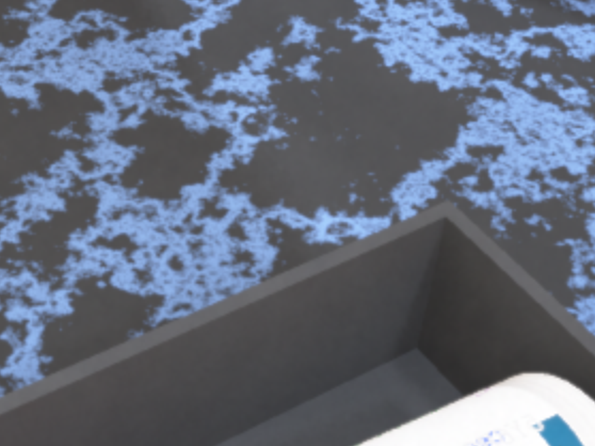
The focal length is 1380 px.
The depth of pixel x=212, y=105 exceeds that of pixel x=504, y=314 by 6.5 inches.
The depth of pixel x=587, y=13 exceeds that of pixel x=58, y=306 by 7.1 inches.
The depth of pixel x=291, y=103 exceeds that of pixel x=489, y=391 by 8.2 inches.
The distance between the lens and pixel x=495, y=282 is 19.5 inches.
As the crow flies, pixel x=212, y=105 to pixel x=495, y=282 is 8.5 inches.
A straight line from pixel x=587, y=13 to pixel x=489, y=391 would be 13.3 inches long.
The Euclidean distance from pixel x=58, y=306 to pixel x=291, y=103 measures 6.7 inches.
